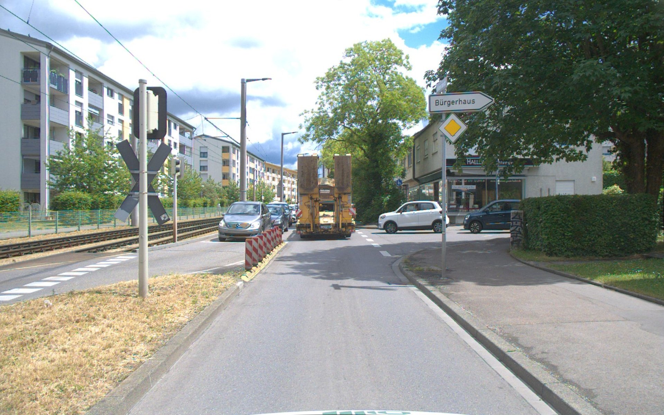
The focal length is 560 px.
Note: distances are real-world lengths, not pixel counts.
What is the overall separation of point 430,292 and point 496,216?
58.7ft

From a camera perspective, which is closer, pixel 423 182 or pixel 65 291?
pixel 65 291

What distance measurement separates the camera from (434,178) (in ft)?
128

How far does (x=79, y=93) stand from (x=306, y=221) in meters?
38.2

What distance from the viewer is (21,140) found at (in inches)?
1820

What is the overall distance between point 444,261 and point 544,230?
99.7 inches

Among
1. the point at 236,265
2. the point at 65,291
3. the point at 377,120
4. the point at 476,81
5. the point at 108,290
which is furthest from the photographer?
the point at 377,120

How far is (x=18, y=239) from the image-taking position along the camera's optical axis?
80.9ft

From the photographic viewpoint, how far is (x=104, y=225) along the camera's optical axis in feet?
111

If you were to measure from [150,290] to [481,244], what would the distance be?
12971 millimetres

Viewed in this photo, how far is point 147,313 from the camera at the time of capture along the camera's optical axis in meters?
7.00

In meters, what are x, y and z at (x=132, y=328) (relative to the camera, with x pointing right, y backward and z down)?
(-2.29, -6.23, 1.32)

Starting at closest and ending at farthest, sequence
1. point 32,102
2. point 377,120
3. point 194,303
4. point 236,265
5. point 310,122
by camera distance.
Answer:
point 194,303 < point 236,265 < point 377,120 < point 310,122 < point 32,102

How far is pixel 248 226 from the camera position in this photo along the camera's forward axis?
73.4 feet

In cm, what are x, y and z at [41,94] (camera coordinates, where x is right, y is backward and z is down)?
(-2425, -4581, -859)

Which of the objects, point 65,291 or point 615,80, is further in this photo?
point 615,80

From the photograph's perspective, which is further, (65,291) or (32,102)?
(32,102)

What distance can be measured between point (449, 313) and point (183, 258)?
31.4ft

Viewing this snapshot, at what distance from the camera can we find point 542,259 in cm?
1324

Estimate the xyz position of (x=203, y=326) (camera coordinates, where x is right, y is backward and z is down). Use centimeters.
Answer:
(-157, -657, 137)

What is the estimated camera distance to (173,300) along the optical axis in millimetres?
7806

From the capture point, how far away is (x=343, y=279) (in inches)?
458

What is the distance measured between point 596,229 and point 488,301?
657 centimetres
